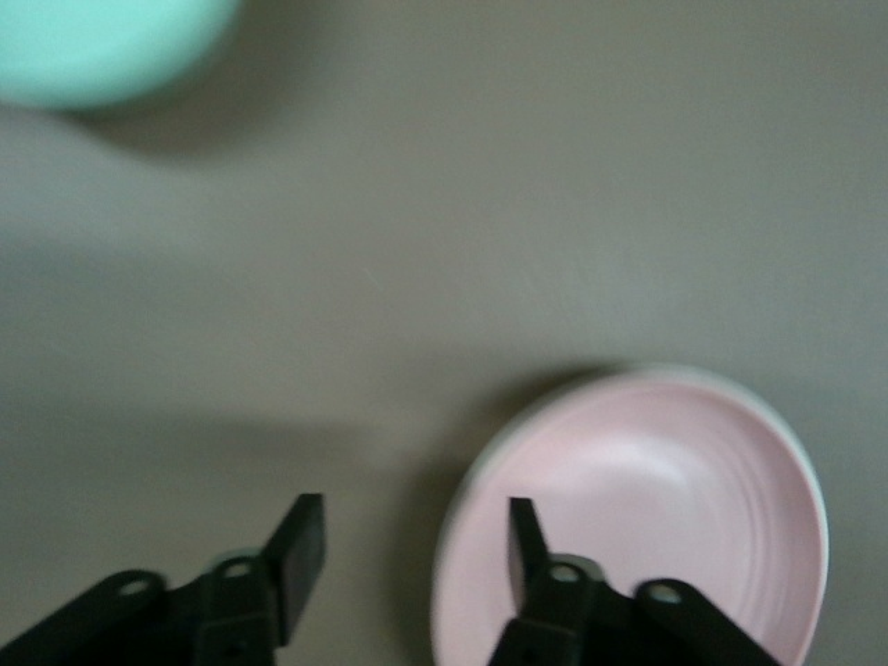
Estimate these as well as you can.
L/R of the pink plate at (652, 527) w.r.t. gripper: right
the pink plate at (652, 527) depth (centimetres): 26.0
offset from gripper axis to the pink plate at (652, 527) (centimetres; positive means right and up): 11.0, -3.8
